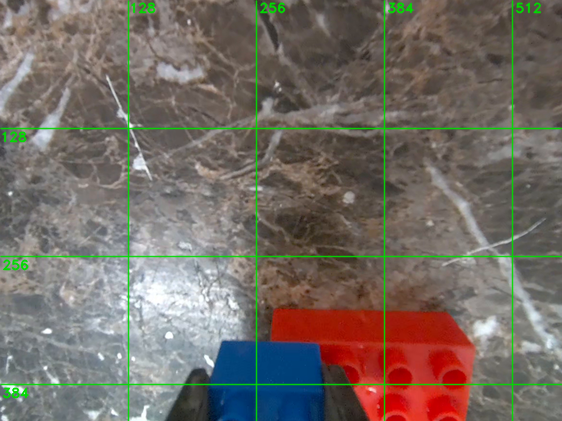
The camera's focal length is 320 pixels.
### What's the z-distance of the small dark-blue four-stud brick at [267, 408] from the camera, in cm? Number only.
8.5

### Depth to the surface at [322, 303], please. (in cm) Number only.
12.3

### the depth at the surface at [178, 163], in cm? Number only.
11.2

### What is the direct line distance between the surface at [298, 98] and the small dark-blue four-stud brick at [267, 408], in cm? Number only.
8.5

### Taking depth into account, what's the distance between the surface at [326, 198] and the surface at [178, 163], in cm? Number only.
5.3

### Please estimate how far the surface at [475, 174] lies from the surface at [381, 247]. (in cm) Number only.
3.8

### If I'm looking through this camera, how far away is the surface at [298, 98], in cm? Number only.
10.6

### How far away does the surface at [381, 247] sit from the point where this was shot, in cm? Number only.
11.7

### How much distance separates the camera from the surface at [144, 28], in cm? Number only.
10.1

